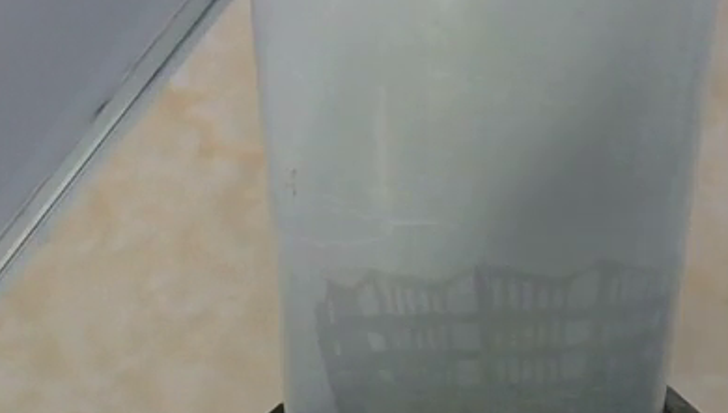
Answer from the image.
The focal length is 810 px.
the spot at pixel (193, 346) depth from viewpoint (m): 0.30
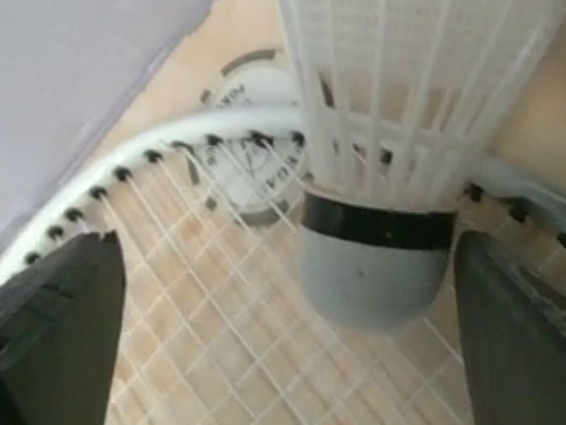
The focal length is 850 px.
the spot at pixel (480, 368) depth from viewpoint (m): 0.13
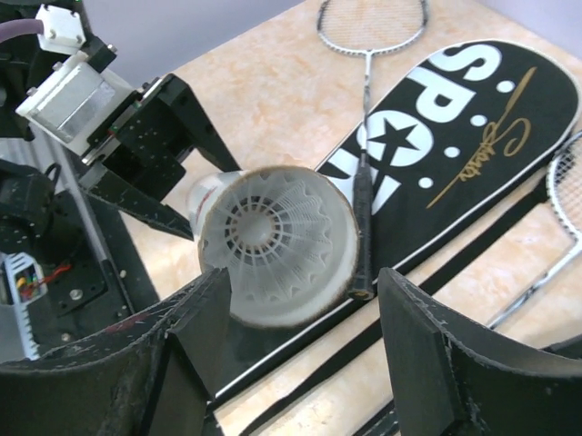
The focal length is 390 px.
the spot at pixel (320, 233) depth from viewpoint (m): 0.17
